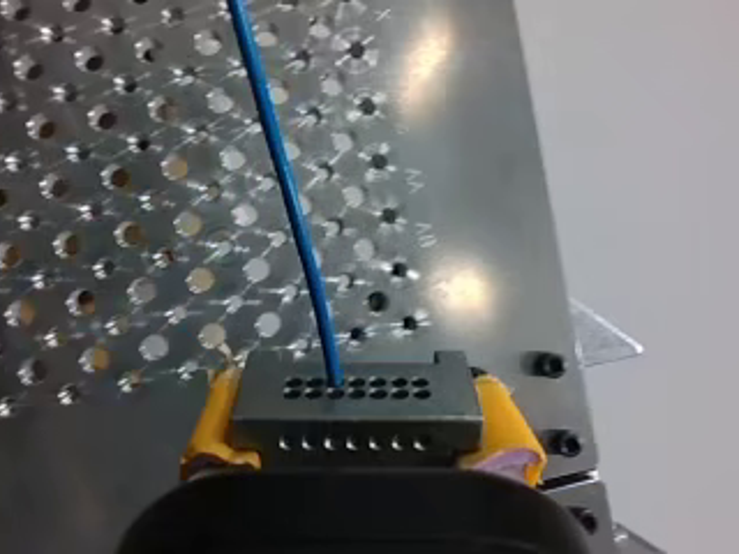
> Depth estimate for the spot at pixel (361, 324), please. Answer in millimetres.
About 249 millimetres.
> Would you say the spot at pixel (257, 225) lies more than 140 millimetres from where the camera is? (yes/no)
Yes.
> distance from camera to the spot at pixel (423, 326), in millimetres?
About 253 millimetres.
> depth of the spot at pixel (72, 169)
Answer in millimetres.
About 233 millimetres.
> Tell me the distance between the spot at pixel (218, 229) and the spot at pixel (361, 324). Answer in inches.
About 2.4 inches.
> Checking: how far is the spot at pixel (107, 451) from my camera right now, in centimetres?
About 23.4 centimetres.
